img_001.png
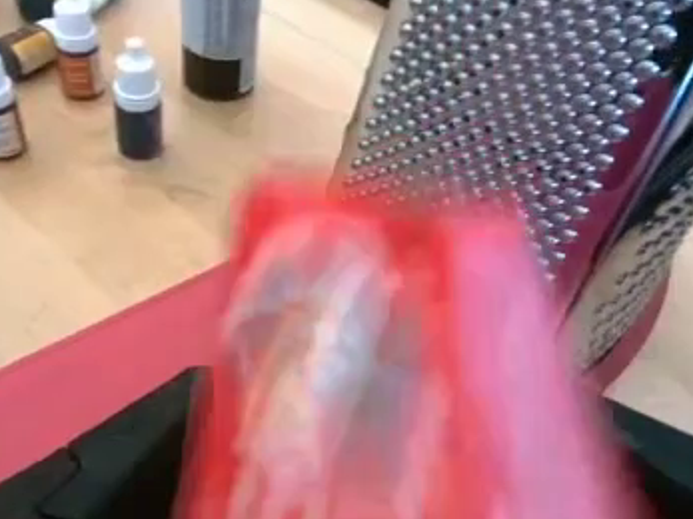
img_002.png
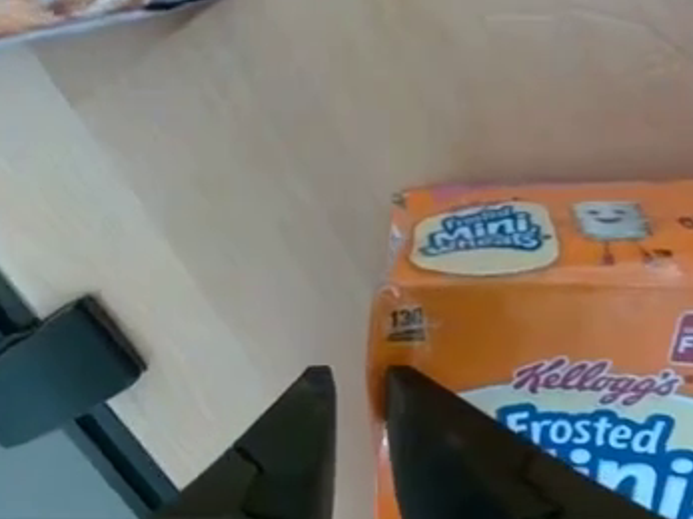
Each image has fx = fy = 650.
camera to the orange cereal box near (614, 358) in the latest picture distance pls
9.2 cm
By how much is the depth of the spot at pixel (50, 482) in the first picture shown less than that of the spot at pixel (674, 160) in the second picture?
5.1 cm
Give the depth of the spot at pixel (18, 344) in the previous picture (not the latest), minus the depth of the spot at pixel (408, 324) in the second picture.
8.5 cm
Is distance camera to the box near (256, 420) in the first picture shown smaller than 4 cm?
nope
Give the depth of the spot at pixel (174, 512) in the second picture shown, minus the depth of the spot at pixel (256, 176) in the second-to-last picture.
-20.1 cm
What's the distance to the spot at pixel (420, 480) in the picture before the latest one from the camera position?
7.1 cm
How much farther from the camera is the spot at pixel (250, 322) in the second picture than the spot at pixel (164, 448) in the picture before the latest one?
6.1 cm
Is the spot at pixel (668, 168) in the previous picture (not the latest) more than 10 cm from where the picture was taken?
yep
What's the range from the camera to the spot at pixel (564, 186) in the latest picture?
11.6 cm
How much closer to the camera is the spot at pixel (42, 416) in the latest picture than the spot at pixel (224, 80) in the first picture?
14.3 cm
